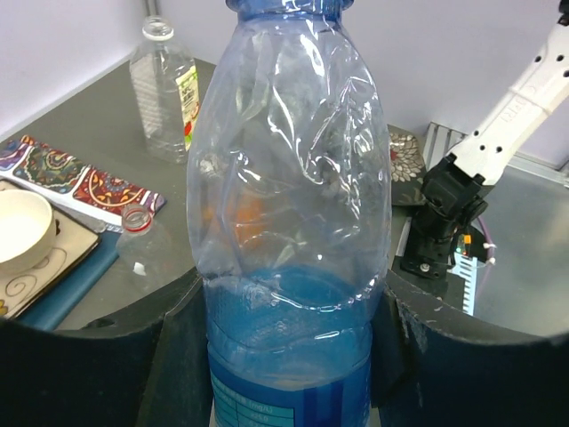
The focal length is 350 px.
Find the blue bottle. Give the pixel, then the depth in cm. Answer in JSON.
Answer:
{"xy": [289, 205], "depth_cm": 8.3}

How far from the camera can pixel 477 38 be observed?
63.9 cm

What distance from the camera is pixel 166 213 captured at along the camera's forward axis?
555 millimetres

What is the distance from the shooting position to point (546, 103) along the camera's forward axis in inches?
15.58

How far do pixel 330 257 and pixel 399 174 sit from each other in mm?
617

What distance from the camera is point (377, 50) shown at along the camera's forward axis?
715 mm

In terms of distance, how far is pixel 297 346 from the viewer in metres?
0.09

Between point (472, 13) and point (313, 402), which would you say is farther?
point (472, 13)

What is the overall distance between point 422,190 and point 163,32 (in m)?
0.43

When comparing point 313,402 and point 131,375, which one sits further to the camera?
point 313,402

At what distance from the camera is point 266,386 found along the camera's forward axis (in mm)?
85

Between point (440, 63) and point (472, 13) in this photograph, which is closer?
point (472, 13)

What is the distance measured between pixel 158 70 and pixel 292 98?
19.22 inches

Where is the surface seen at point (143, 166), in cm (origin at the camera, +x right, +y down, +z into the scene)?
(-25.7, -8.3, 61.0)

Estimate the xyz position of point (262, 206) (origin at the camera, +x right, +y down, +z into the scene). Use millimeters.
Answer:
(-6, -2, 83)

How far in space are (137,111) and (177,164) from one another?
0.18 m

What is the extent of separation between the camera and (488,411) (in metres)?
0.05

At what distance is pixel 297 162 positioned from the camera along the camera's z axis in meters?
0.08
